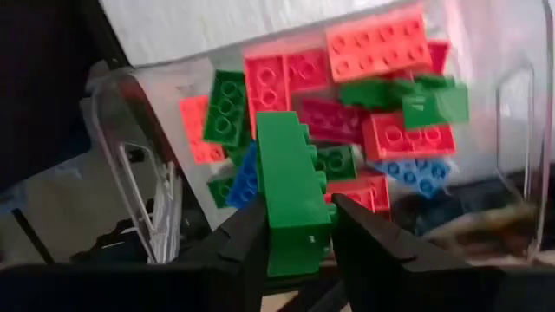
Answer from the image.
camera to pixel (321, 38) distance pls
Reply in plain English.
That's 24.4 centimeters.
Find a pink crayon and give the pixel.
I'd need a view that shows the pink crayon, and this one doesn't.
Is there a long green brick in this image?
Yes
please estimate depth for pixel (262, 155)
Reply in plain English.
Its depth is about 10.6 centimeters.
